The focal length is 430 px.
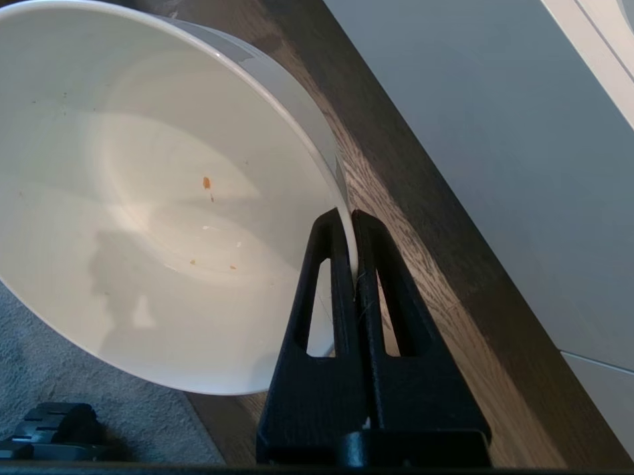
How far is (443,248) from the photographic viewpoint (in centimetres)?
67.6

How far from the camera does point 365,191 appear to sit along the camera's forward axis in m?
0.68

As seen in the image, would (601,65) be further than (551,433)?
No

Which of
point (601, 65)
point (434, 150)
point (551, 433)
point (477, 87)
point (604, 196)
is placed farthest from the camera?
point (551, 433)

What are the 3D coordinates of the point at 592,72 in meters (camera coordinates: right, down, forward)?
(0.173, -0.104, 0.270)

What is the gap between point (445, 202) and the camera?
0.68m

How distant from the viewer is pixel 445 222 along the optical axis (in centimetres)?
67.9

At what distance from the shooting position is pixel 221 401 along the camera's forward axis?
0.64 metres

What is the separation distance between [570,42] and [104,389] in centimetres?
69.9

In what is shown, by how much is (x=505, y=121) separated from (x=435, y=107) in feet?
0.39

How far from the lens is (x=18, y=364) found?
0.64 meters

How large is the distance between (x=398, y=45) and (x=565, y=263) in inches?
11.37

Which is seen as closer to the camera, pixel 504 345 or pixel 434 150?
pixel 434 150

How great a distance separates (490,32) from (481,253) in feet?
1.35

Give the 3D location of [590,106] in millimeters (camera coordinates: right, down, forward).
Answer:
(182, -87, 285)

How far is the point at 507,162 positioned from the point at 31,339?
27.38 inches

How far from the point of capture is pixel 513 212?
1.500 ft

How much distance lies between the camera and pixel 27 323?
0.65 meters

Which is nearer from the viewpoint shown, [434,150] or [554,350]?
[434,150]

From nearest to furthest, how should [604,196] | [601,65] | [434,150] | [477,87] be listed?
[601,65]
[604,196]
[477,87]
[434,150]

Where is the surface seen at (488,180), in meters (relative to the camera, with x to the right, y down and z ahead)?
(0.186, -0.062, 0.469)

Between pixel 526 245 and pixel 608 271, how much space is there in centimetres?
11.2

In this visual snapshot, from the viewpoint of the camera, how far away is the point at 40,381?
0.64 metres
